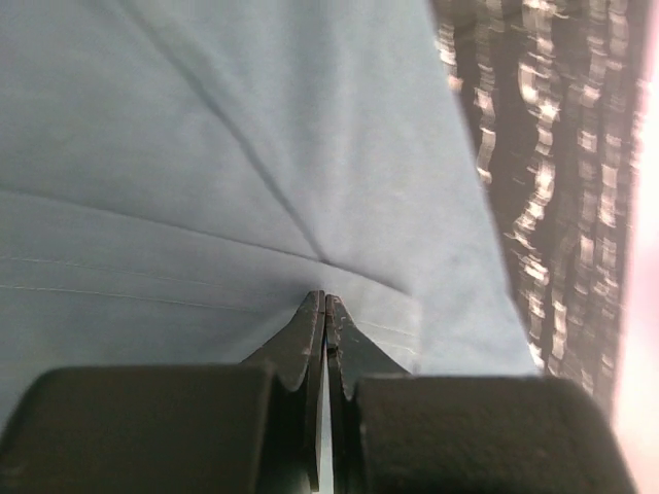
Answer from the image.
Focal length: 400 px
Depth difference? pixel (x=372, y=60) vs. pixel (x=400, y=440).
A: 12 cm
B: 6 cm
A: 12 cm
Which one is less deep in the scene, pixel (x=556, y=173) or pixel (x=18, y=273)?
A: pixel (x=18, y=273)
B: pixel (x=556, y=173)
A: pixel (x=18, y=273)
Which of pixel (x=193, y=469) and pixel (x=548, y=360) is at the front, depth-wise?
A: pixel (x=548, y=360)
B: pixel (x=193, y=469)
B: pixel (x=193, y=469)
